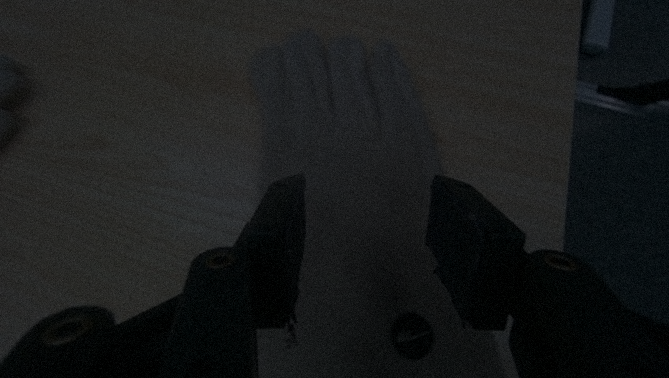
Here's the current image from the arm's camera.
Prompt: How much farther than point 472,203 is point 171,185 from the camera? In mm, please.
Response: 83mm.

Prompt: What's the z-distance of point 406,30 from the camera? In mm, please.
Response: 221mm.

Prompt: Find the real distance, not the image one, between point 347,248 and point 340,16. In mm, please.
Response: 167mm.

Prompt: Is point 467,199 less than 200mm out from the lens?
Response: Yes.

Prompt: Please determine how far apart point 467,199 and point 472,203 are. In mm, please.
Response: 3mm.

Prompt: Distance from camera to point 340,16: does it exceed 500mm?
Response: No.

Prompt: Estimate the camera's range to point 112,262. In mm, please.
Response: 149mm.

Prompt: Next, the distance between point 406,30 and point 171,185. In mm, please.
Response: 171mm.

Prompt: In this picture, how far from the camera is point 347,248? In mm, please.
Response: 143mm.

